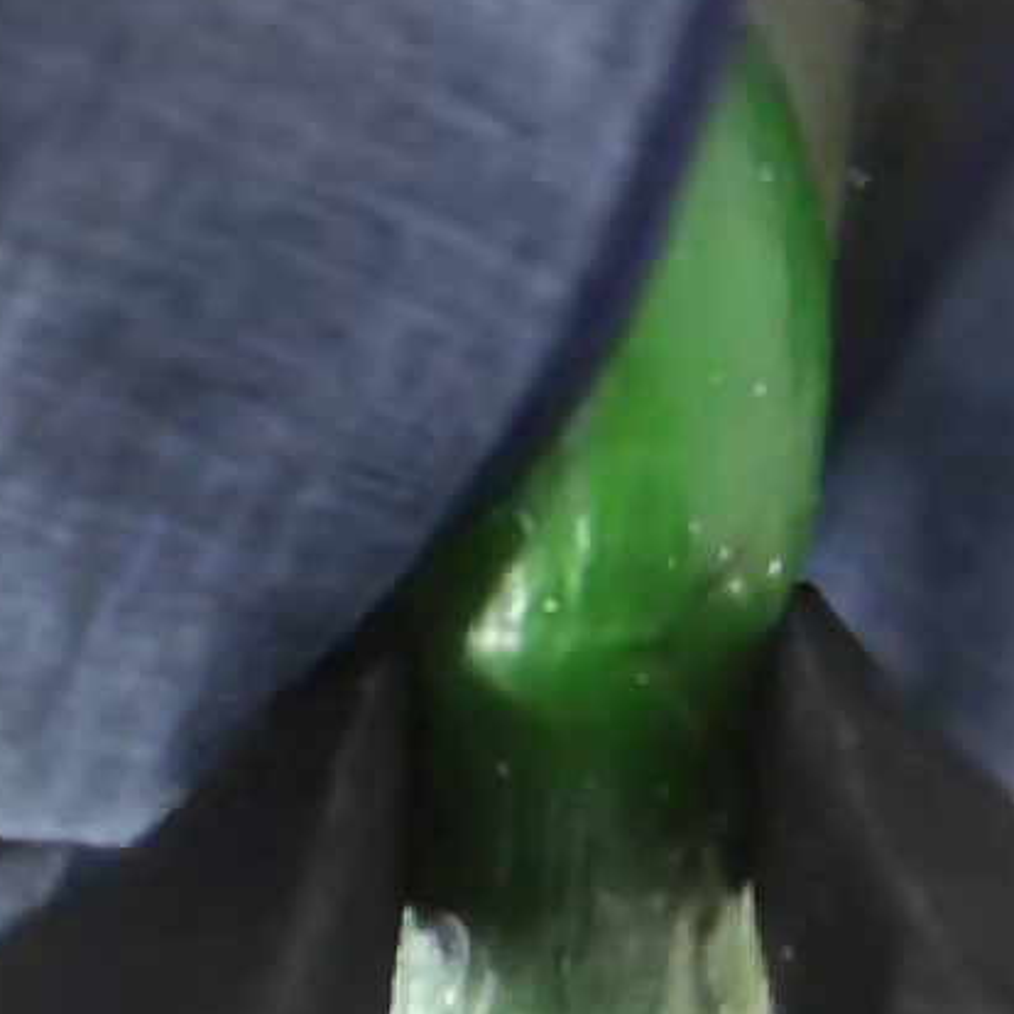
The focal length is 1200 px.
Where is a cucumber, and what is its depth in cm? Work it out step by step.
Position in the image: (593, 625)
Edges: (476, 531), (798, 563)
Size in the image = √((798 − 476)² + (563 − 531)²) = 324 px
Physical size ≈ 2.6 cm
Distance from the camera = focal length × physical size / size in the image = 1200 × 2.6 / 324 = 9.6 cm
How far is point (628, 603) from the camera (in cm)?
8.9
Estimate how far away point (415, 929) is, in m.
0.10
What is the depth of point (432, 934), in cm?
10.0
